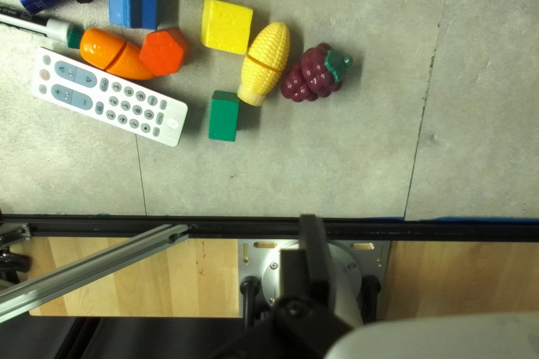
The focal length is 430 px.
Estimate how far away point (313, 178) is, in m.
0.49
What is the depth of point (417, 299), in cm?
57.3
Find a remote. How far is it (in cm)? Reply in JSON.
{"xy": [84, 89], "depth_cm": 41.8}
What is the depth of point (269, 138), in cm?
46.6
